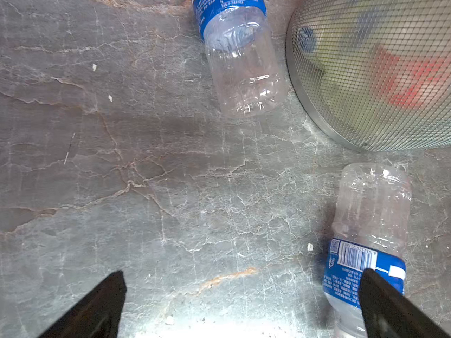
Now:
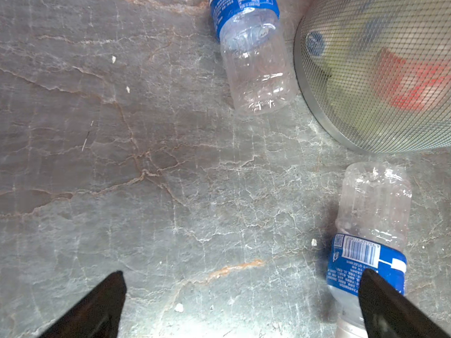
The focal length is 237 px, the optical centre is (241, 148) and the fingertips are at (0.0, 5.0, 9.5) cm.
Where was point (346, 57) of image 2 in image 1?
[337, 53]
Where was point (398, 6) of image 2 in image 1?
out of view
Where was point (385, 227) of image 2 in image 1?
[382, 232]
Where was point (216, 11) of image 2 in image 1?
[198, 11]
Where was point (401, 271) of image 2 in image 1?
[399, 278]
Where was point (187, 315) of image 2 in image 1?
[178, 327]
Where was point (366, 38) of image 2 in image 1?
[357, 33]
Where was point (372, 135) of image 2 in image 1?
[369, 135]
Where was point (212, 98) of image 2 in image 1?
[199, 102]
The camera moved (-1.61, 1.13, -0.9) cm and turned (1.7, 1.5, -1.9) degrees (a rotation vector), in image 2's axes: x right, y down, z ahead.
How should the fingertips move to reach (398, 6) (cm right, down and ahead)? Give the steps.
Match in image 1: out of view, so can't triangulate
Depth ≈ 17.8 cm
Right of the camera ≈ 11.8 cm
Down from the camera ≈ -10.0 cm
From the fingertips = (right, down, depth) - fingertips = (11.8, -10.0, 17.8) - (0.0, 5.0, 9.5) = (11.8, -15.0, 8.3) cm
If I closed now, would that point be between the fingertips? no
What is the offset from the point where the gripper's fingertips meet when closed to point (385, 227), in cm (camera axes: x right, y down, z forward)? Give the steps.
Match in image 1: (382, 232)
Lens distortion: small
With the camera's turn undone = (382, 232) rotated by (-1.7, -1.5, 1.9) degrees = (372, 243)
Parallax in y = 243 - 227 = 16 px
Pixels from centre = 243 - 148 = 95 px
Depth = (focal length * move down - pixels from centre * move ahead) / parallax = (237 * 1.13 - 95 * (-0.9)) / 16 = (267.81 - (-85.5)) / 16 = 353.31 / 16 = 22.1 cm
Right of the camera ≈ 13.5 cm
Down from the camera ≈ 6.9 cm
From the fingertips = (right, down, depth) - fingertips = (13.5, 6.9, 22.1) - (0.0, 5.0, 9.5) = (13.5, 1.9, 12.6) cm
If I closed now, would that point be between the fingertips? no
